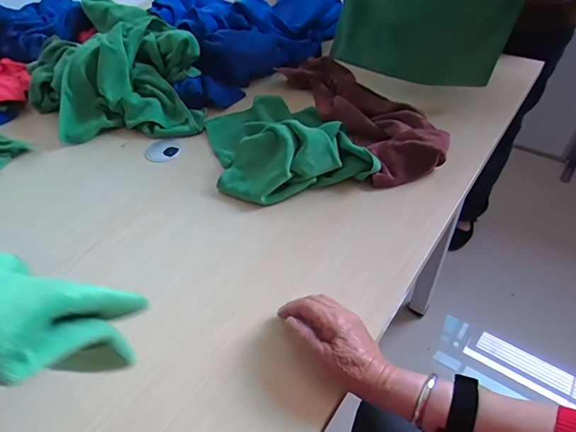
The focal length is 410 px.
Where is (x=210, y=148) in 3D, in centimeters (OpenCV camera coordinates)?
(-14.7, -12.8, 77.7)

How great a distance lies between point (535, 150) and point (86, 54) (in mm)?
2162

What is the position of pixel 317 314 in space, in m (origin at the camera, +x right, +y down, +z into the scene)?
(0.032, 0.106, 0.441)

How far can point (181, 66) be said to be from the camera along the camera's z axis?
33.57 inches

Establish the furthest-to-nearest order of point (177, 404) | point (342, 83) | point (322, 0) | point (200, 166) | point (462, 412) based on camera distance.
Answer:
point (322, 0)
point (342, 83)
point (200, 166)
point (177, 404)
point (462, 412)

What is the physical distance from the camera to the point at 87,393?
41.5cm

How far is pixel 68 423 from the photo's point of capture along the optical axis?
0.40 meters

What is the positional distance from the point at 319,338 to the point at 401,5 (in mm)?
787

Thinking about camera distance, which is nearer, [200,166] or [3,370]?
[3,370]

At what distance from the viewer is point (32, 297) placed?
25.3 cm

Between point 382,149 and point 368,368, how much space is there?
0.39 meters

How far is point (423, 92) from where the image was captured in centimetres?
91.1

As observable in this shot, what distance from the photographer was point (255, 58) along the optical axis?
0.92 meters

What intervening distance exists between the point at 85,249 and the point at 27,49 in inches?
30.00

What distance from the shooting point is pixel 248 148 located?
27.19 inches

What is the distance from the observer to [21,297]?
0.825 ft

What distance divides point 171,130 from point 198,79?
0.452 ft

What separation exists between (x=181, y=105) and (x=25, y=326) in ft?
2.19

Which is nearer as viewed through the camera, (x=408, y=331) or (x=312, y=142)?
(x=312, y=142)

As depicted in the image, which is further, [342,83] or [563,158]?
[563,158]

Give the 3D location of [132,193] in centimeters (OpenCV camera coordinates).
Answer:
(-25.6, -3.7, 67.6)

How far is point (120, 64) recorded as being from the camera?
2.643ft

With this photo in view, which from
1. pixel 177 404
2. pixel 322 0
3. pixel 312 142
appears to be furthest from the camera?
pixel 322 0
